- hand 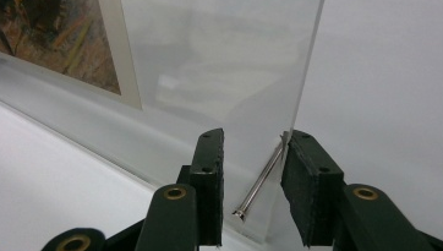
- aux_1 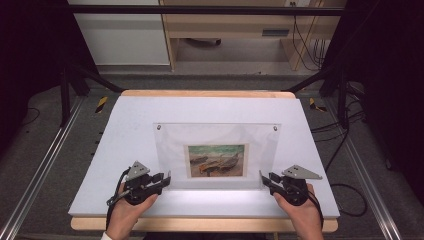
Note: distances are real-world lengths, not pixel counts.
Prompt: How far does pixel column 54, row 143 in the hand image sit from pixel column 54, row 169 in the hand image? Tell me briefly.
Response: Estimated: 2.4 centimetres.

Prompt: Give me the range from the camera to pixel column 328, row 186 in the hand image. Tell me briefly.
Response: It's 7.3 centimetres away.

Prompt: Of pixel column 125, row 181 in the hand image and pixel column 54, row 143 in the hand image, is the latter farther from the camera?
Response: yes

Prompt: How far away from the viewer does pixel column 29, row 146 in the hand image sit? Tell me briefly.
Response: About 20.0 centimetres.

